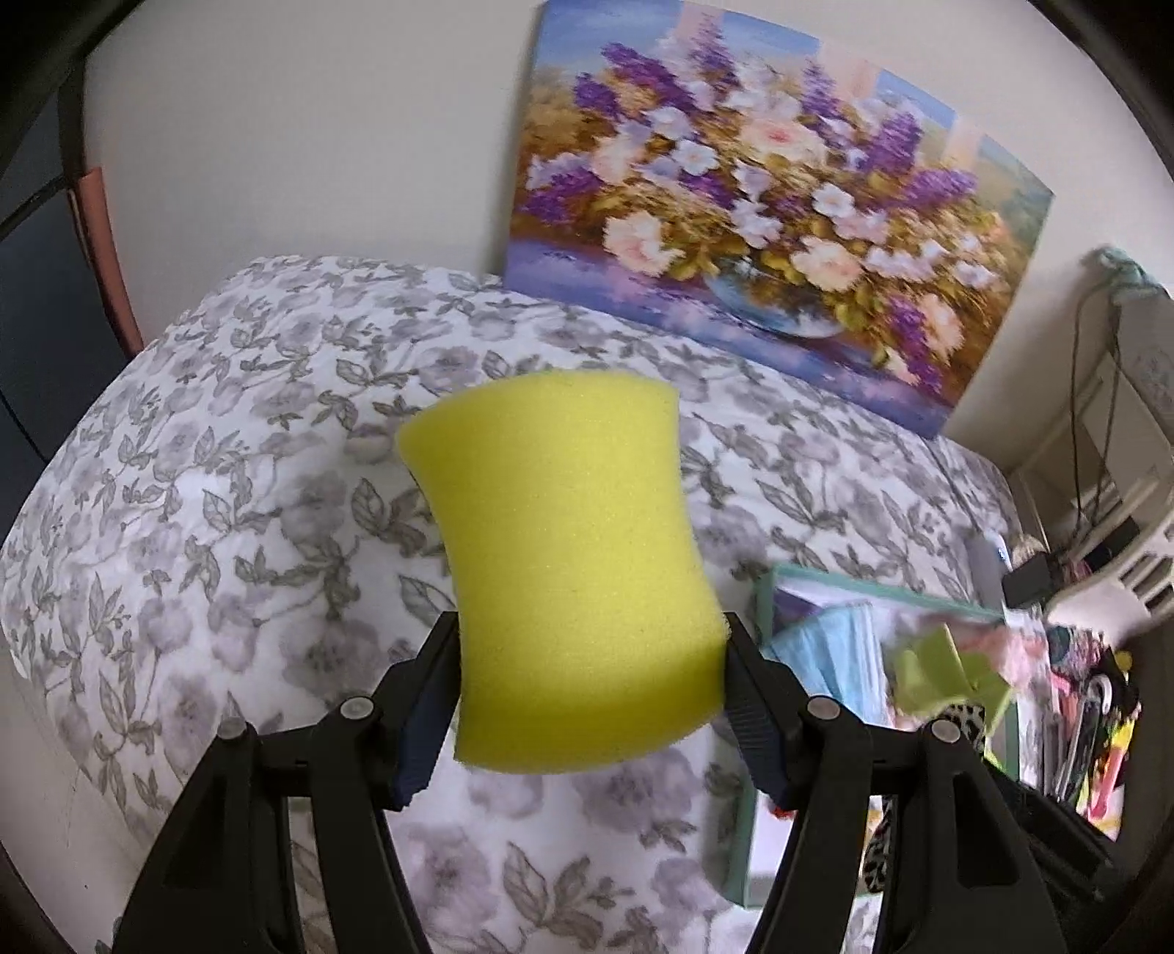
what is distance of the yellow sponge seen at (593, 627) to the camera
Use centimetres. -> 9.3 cm
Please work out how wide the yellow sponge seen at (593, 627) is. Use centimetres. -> 6.0 cm
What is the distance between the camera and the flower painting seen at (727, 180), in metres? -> 0.355 m
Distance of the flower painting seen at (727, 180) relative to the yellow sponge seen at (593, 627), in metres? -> 0.464 m
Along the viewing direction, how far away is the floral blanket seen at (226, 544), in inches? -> 10.6 in
